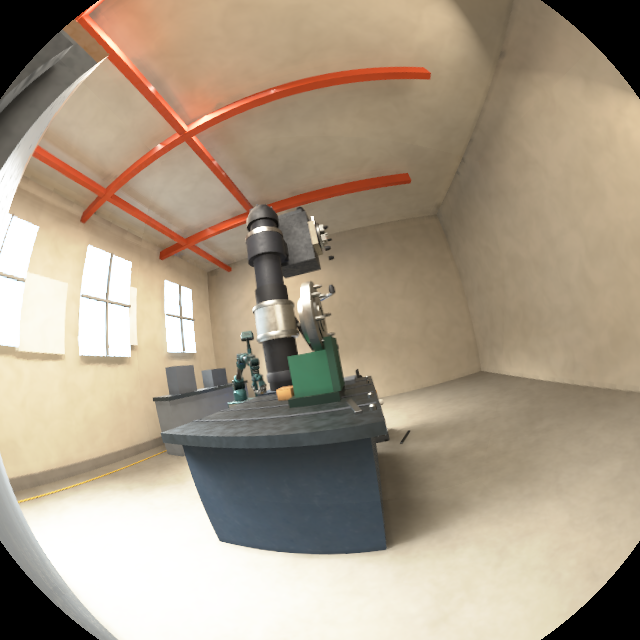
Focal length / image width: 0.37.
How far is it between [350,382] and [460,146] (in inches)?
164.91

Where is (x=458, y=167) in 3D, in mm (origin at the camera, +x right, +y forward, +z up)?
(2656, 3272, 2924)

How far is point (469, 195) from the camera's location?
332.5 cm

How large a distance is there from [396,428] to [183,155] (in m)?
4.66

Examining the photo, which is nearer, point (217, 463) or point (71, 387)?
point (217, 463)

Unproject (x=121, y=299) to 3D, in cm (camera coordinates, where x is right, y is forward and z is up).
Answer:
(-332.7, 292.9, 34.4)

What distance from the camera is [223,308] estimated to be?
5.78 metres

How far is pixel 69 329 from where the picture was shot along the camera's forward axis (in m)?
1.93

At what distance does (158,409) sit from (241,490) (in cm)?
268.8

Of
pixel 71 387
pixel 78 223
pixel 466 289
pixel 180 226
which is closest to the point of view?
pixel 71 387

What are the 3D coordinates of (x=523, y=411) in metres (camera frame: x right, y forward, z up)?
(2.270, 1.773, -1.021)

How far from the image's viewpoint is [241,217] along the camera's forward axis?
3.83 m

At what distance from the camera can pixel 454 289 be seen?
15.733 ft

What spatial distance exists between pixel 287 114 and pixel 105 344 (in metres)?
4.08

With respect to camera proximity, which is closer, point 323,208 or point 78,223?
point 78,223

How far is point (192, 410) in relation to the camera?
3129 mm

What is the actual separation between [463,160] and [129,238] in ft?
21.12

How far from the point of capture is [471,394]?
310.8cm

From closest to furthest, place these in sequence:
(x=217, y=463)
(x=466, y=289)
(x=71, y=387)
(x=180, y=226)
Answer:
(x=217, y=463), (x=71, y=387), (x=180, y=226), (x=466, y=289)

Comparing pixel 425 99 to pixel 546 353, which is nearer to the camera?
pixel 425 99

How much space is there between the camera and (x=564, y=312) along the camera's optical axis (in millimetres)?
1769

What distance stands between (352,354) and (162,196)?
4.82 metres

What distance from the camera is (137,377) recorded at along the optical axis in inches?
121.99
